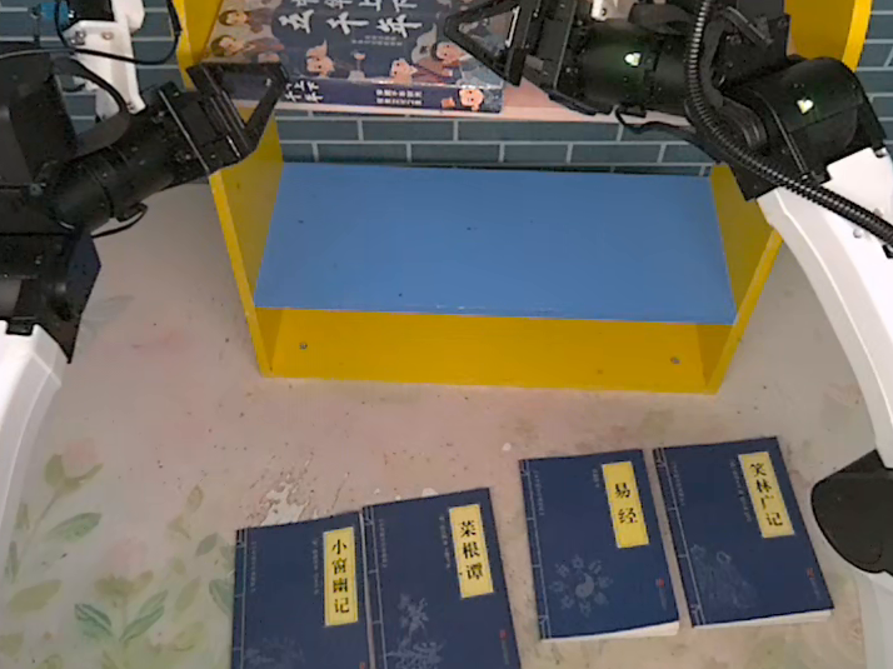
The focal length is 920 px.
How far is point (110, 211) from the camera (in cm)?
59.6
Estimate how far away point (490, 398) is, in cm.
103.9
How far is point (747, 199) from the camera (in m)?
0.566
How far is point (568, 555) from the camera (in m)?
0.903
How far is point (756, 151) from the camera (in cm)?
53.1
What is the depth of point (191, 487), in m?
0.962
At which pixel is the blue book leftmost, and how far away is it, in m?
(300, 587), 0.882 m
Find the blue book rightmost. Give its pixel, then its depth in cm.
(744, 549), 90.7 cm
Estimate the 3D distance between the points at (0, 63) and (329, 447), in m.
0.600
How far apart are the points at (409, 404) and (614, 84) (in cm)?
51.7
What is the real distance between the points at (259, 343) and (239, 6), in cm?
38.0
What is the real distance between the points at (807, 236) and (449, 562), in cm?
51.2
